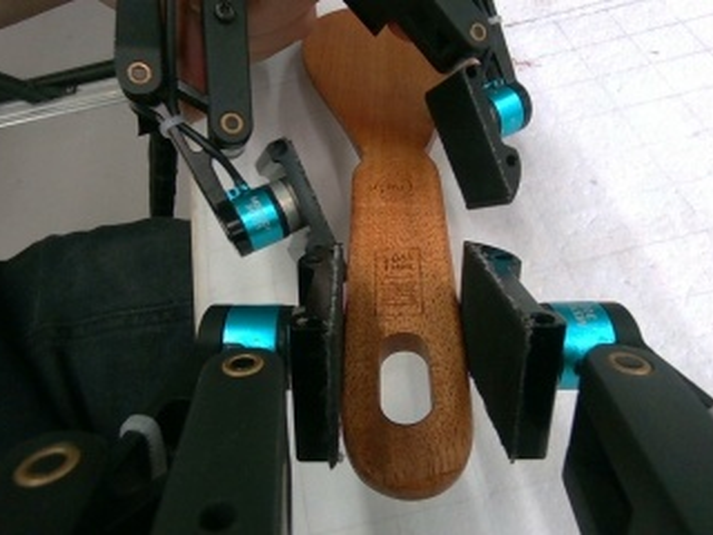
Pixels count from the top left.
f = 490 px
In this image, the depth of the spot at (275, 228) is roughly 12cm.
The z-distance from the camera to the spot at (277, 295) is 17cm.
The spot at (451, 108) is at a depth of 14cm.
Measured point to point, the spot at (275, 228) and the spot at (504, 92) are 8cm apart.
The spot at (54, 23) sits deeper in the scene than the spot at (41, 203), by 40cm.
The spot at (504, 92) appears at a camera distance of 14cm.
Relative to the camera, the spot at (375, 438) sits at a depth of 8cm.
